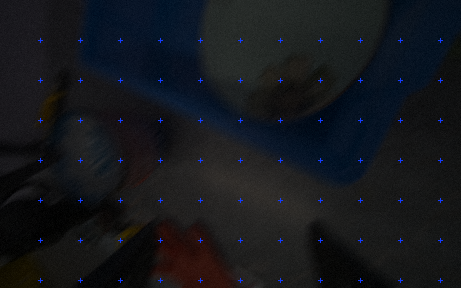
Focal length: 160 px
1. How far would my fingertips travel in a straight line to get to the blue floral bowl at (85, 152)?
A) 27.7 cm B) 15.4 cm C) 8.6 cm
A) 27.7 cm
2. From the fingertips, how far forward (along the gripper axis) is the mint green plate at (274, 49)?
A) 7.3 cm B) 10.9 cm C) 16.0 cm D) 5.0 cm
C) 16.0 cm
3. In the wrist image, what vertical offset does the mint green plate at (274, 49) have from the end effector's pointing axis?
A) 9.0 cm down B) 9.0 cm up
B) 9.0 cm up
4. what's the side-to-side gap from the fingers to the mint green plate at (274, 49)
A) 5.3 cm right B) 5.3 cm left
A) 5.3 cm right
